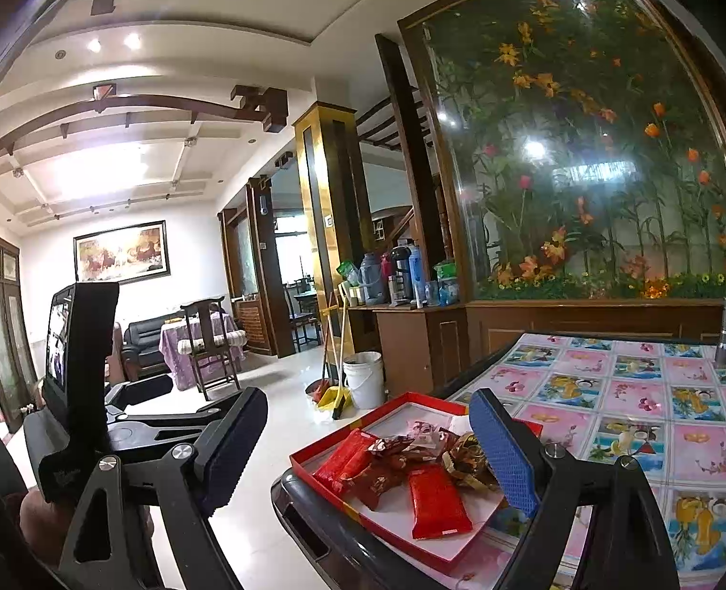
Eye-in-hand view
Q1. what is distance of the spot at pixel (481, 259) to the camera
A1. approx. 165.1 cm

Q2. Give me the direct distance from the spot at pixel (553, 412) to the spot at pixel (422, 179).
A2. approx. 174.2 cm

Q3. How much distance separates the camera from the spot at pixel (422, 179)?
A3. approx. 183.9 cm

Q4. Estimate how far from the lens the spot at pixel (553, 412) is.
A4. approx. 39.9 cm

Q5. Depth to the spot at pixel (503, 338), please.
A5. approx. 152.5 cm

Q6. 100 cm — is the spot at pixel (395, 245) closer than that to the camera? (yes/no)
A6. no

